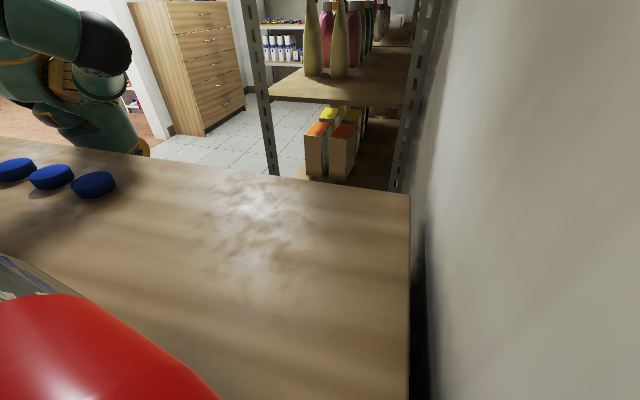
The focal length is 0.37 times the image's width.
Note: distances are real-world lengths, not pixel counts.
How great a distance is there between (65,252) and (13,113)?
473.6cm

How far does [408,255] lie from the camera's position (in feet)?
0.84

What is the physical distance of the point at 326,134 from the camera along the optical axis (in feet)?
3.12

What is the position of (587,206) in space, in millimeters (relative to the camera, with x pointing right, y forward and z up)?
(77, 74, -2)

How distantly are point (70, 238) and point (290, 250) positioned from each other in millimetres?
248

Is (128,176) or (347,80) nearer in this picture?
(128,176)

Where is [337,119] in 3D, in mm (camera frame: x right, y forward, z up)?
(76, 1099, 348)

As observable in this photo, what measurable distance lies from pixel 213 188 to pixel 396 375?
0.992 ft

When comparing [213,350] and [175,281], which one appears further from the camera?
[175,281]

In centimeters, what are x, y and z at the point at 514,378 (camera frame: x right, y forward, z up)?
(7.2, 9.4, -6.6)

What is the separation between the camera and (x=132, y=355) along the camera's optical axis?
0.11 metres

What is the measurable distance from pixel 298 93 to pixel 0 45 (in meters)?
0.62

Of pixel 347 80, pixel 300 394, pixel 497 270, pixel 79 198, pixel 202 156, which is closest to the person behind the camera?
pixel 497 270

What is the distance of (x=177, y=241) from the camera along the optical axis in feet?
0.91

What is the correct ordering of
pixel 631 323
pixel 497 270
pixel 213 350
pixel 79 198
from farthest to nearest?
pixel 79 198 → pixel 213 350 → pixel 497 270 → pixel 631 323

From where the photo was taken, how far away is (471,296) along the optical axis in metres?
0.14

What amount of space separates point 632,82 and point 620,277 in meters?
0.05

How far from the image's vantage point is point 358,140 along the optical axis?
1.14m

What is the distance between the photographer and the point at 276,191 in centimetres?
34.6

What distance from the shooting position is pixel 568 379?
0.232 feet

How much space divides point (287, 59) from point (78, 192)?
10.177 ft

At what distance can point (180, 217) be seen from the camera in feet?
1.01
